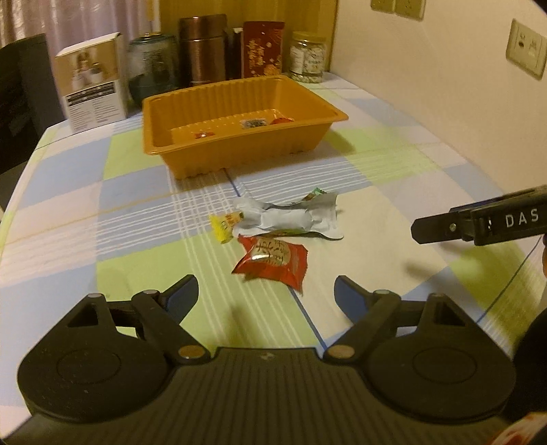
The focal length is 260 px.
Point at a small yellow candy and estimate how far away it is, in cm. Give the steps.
Location: (227, 223)
Opposite edges: (225, 214), (229, 241)
Apparent size = sqrt((229 - 225)^2 + (241 - 214)^2) = 27 px
True size: about 2.8 cm
Distance = focal length * true size / apparent size = 260 * 2.8 / 27 = 27.0 cm
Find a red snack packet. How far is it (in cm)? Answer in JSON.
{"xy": [272, 262], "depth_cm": 20.7}
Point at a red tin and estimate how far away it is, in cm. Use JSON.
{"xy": [263, 48], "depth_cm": 50.1}
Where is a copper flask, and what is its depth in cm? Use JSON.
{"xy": [203, 48], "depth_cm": 44.5}
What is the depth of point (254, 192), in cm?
30.3
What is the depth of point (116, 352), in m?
0.052
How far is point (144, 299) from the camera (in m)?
0.088
